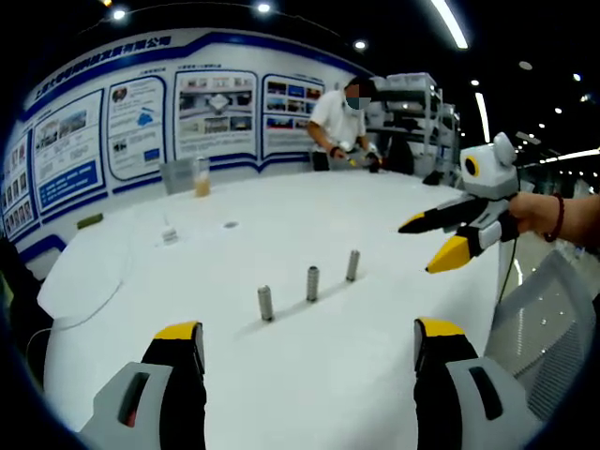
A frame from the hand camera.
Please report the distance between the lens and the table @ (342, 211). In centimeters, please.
It's about 63.0 centimeters away.
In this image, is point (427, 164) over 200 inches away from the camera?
Nope
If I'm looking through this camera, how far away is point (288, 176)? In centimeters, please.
The camera is 119.5 centimeters from point (288, 176).
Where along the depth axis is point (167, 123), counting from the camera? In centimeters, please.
About 142.5 centimeters.
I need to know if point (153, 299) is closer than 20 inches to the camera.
Yep
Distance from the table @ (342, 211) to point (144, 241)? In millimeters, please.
Straight line: 605 millimeters.
